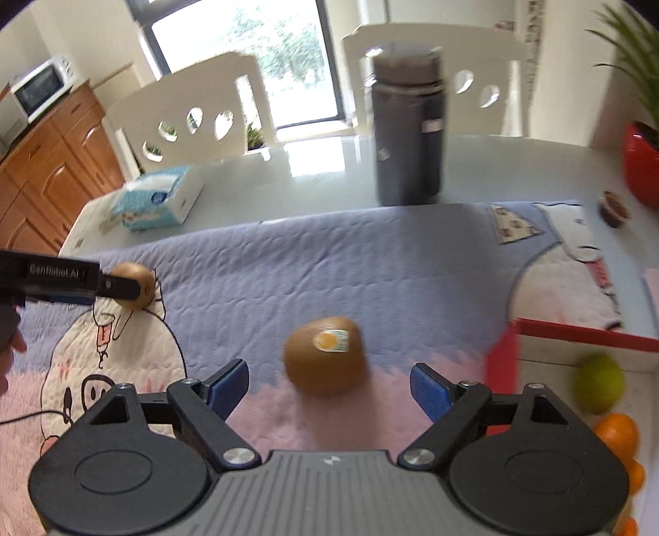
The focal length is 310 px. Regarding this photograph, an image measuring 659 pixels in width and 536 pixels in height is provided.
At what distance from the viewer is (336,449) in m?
0.216

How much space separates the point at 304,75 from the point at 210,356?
5.903ft

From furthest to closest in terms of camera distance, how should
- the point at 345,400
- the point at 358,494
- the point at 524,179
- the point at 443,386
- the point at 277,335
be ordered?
the point at 524,179 → the point at 277,335 → the point at 345,400 → the point at 443,386 → the point at 358,494

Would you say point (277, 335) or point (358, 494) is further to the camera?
point (277, 335)

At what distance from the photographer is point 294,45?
4.267 ft

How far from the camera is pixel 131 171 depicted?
0.544 metres

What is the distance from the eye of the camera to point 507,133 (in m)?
0.495

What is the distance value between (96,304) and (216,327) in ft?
0.700

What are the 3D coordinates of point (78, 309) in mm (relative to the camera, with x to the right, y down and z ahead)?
(-363, 25, 334)

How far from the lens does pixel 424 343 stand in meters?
0.247

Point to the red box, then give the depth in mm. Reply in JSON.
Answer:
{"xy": [501, 359], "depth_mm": 191}

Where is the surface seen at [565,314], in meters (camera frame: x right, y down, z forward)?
(0.224, 0.022, 0.229)

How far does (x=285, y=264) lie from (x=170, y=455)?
0.263 m

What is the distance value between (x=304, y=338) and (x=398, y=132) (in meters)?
0.203

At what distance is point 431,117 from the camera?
0.232m

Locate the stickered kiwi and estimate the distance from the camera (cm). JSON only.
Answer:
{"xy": [325, 356], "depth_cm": 21.2}

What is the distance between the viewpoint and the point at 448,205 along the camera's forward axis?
0.996 ft

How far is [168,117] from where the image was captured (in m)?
0.479
